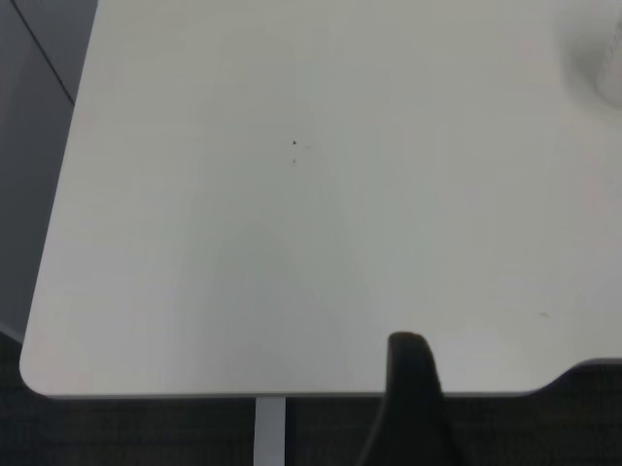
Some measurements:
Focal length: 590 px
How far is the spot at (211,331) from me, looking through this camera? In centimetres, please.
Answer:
Estimated at 49.3 cm.
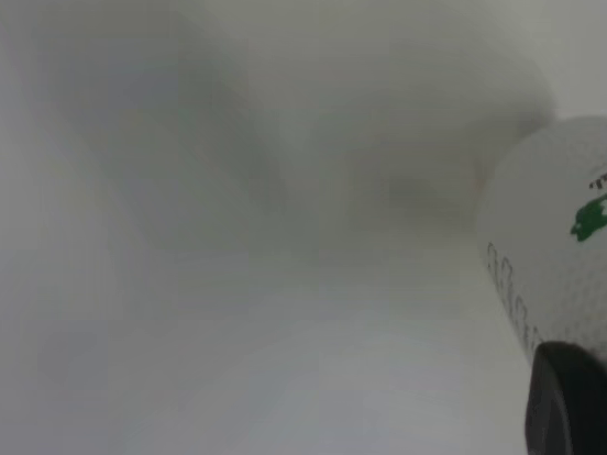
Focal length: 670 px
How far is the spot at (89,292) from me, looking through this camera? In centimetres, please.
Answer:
Estimated at 22.5 cm.
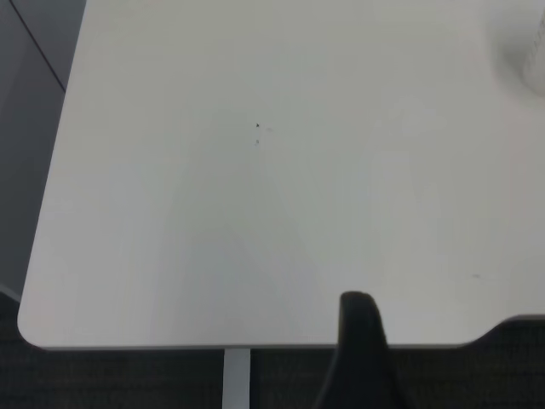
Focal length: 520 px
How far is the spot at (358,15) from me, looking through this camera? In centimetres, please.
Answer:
Estimated at 63.5 cm.
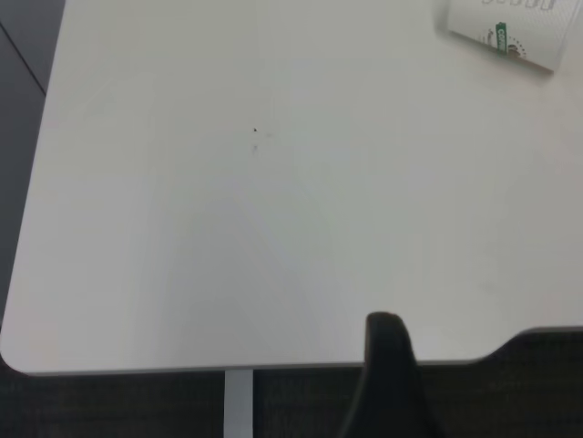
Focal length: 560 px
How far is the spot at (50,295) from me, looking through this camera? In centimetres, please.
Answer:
Estimated at 50.1 cm.
